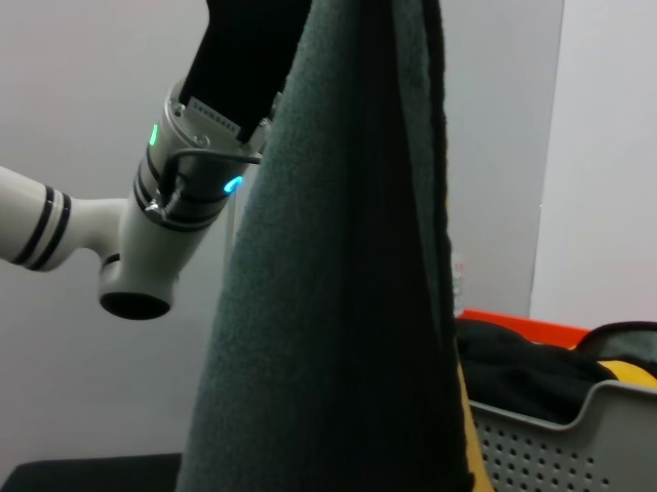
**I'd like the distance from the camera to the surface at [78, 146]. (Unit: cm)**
67.2

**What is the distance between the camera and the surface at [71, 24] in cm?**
66.3

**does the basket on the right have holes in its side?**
yes, small round ones

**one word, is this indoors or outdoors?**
indoors

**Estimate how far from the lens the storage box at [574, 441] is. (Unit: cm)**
39.9

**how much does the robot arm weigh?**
can't tell from the photo

